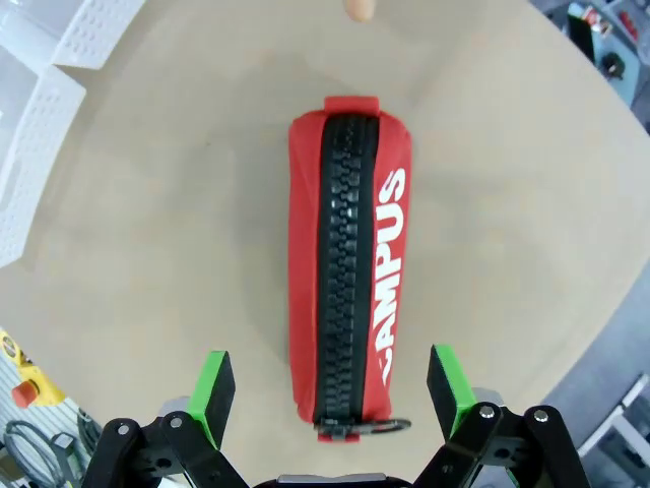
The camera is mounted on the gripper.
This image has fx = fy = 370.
depth at the black zipper: 179 mm
the black zipper width across: 26 mm
